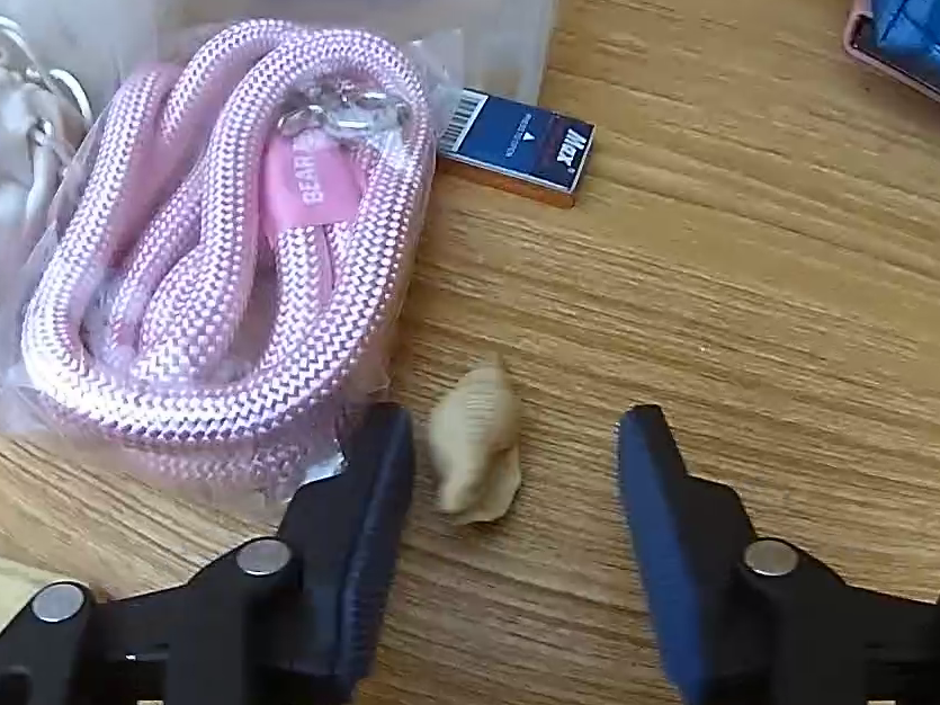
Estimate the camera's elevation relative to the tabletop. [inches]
It's 4.9 inches up.
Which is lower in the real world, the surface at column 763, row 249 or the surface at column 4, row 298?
The surface at column 763, row 249 is lower.
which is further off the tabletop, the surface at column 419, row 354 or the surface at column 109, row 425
The surface at column 109, row 425 is higher.
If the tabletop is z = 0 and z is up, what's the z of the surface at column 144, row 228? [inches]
It's 0.7 inches up.
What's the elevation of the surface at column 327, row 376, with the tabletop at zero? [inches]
Its height is 0.9 inches.
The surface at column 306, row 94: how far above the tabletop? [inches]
It's 1.0 inches up.
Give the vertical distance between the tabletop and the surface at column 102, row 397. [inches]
Its height is 1.1 inches.
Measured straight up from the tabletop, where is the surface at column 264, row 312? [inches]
Its height is 0.7 inches.
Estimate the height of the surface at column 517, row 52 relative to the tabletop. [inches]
It's 0.8 inches up.
